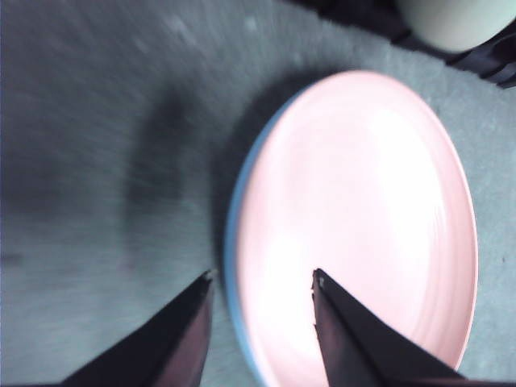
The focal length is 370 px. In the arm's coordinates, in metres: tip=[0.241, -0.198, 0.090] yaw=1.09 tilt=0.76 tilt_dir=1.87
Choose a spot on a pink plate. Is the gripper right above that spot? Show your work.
Pink plate: at (355, 193)
Spot straight below the gripper: (188, 272)
Error right in the image ≈ 0.110 m
Error up in the image ≈ 0.047 m
Image right, in the arm's axes = (cos(yaw), sin(yaw)) = (cos(1.09), sin(1.09)) = (0.462, 0.887)
Image up, in the arm's axes = (-sin(yaw), cos(yaw)) = (-0.887, 0.462)
Move = error right · image right + error up · image up = 0.110 · (0.462, 0.887) + 0.047 · (-0.887, 0.462) = (0.009, 0.119) m
New position = tip + move = (0.241, -0.198) + (0.009, 0.119) = (0.250, -0.079) m
Distance to move = √(0.009² + 0.119²) = 0.119 m
Lined up (within 0.02 m)? 0.119 ≥ 0.02, so no
